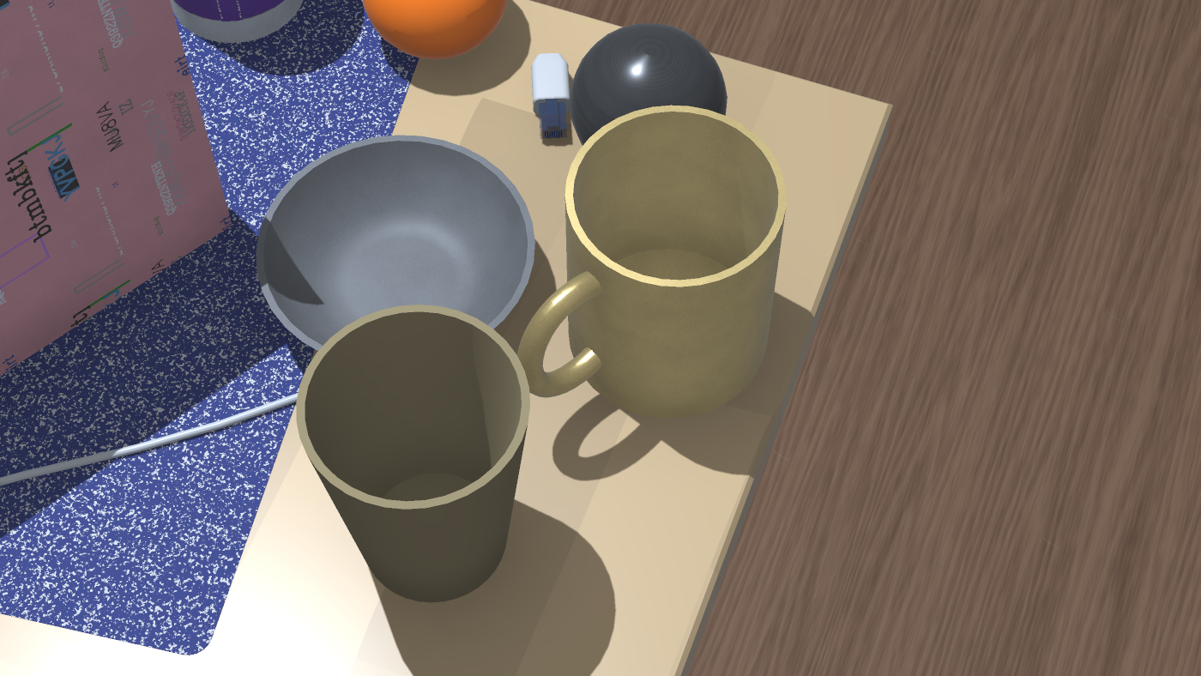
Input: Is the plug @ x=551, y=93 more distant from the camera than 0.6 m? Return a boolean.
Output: true
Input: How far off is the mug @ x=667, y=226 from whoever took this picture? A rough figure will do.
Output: 0.83 m
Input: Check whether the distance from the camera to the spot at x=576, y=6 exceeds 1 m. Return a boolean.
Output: true
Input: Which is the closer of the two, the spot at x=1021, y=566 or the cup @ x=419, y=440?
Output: the cup @ x=419, y=440
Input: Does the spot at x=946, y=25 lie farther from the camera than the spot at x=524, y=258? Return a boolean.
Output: true
